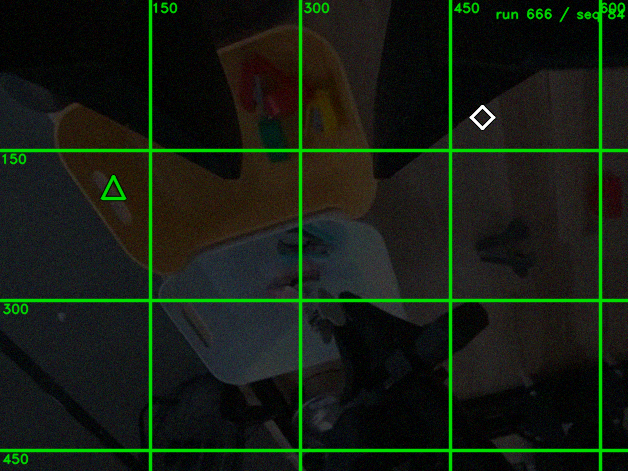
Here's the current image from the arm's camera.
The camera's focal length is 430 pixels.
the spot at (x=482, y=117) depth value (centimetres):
36.2
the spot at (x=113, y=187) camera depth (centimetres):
34.1
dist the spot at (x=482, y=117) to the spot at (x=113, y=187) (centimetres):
31.2
